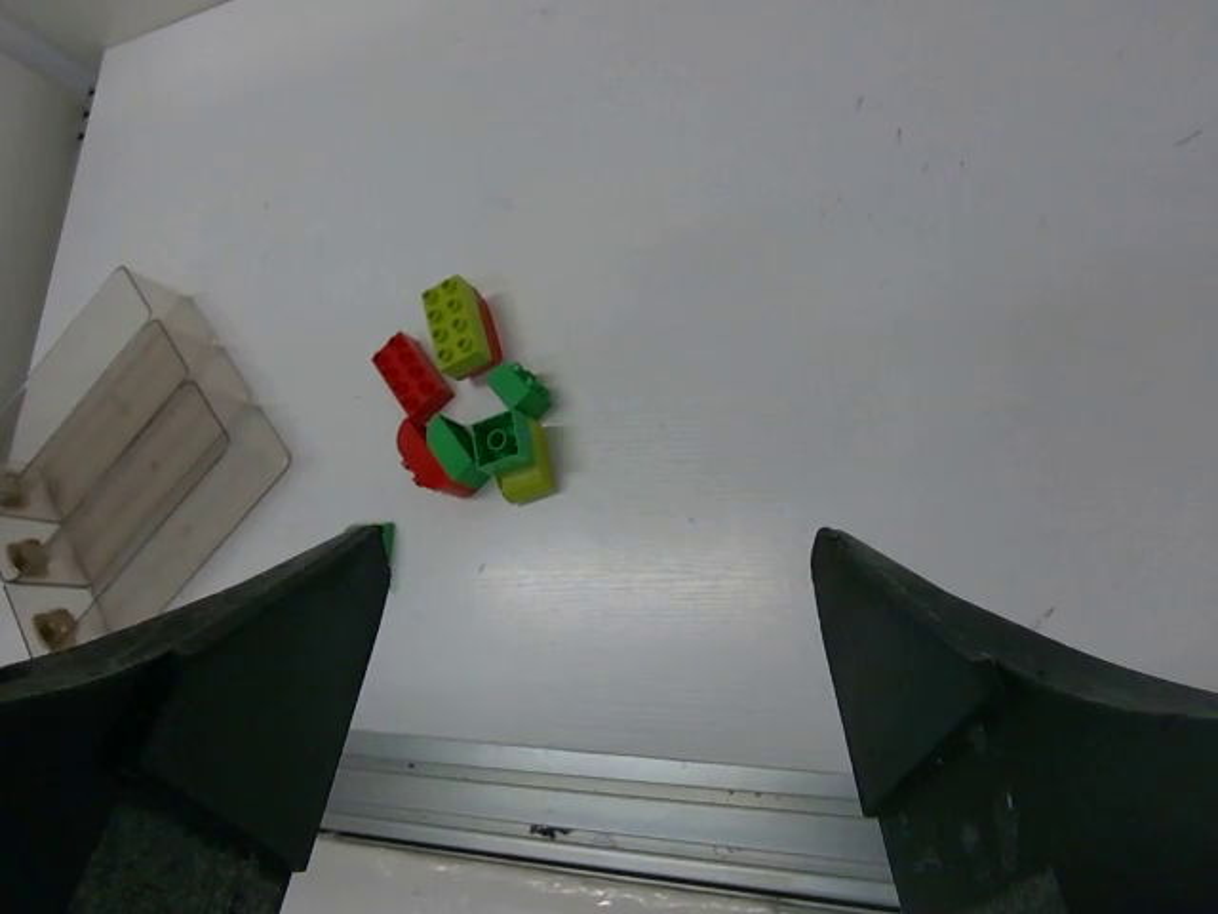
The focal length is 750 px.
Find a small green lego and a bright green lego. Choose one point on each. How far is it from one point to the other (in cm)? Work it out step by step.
Small green lego: at (450, 438), depth ≈ 48.7 cm
Bright green lego: at (450, 305), depth ≈ 50.4 cm
Offset across the image ≈ 9.0 cm
Depth offset = 50.4 − 48.7 = 1.7 cm
Distance = √(offset across the image² + depth offset²) = √(9.0² + 1.7²) = 9.2 cm
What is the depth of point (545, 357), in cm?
51.1
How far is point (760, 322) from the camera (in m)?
0.458
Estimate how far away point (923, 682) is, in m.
0.094
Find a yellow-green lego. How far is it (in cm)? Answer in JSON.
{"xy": [530, 484], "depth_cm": 47.0}
